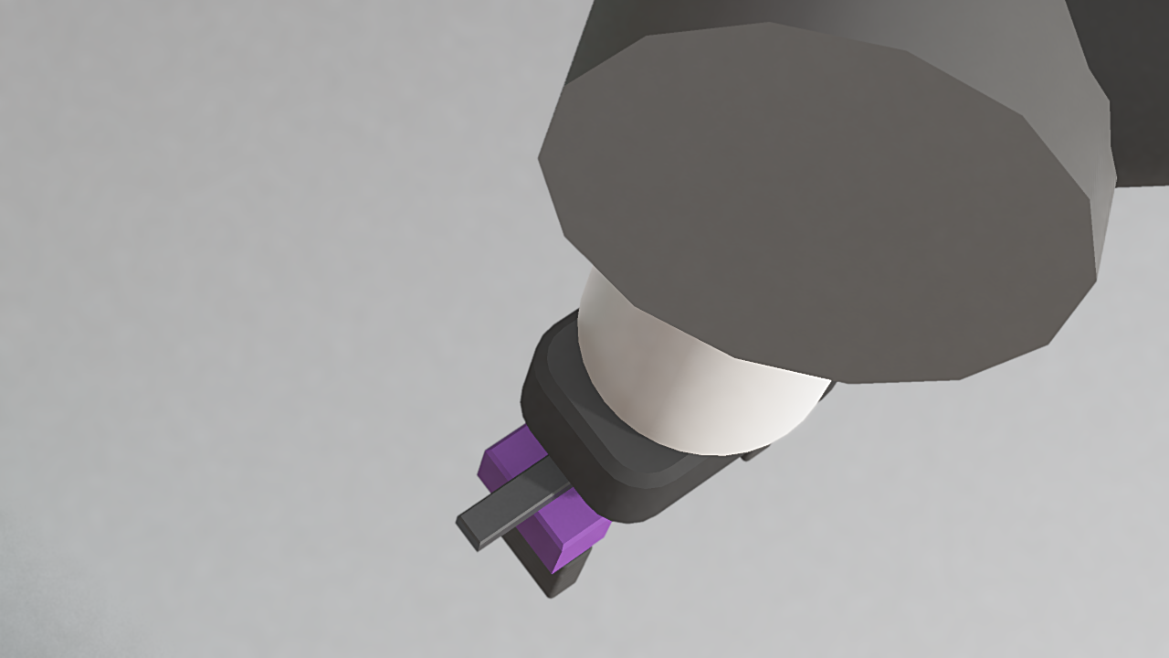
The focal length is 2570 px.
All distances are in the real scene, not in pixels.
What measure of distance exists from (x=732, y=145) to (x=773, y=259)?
1.07 inches

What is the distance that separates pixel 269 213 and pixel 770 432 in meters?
1.570

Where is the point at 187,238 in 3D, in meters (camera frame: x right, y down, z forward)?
(-0.318, -0.073, 2.060)

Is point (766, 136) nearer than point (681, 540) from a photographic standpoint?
Yes

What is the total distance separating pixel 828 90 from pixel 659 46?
0.025m

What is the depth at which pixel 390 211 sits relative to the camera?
2.074 m

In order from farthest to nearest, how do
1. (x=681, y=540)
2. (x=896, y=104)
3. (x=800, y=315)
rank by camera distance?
(x=681, y=540), (x=800, y=315), (x=896, y=104)

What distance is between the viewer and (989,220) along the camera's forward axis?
38.2 centimetres

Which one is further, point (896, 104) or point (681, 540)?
point (681, 540)

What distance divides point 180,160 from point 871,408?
0.601 meters

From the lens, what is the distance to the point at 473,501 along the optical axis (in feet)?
6.307

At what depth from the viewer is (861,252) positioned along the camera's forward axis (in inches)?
15.60

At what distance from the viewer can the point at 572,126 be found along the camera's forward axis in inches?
15.35

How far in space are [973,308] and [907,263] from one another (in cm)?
1.4

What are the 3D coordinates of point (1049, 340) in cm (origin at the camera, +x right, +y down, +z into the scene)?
(7.3, 0.2, 40.2)

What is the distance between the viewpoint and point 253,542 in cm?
190.3

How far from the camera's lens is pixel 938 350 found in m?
0.412

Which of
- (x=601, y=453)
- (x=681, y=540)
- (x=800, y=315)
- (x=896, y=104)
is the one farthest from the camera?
(x=681, y=540)

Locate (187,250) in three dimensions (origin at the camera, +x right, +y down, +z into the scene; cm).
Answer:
(-31.7, -6.2, 205.3)

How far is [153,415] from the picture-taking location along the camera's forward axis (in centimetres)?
196.5

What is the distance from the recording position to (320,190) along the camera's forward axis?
6.845 feet

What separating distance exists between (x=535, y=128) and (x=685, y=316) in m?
1.708
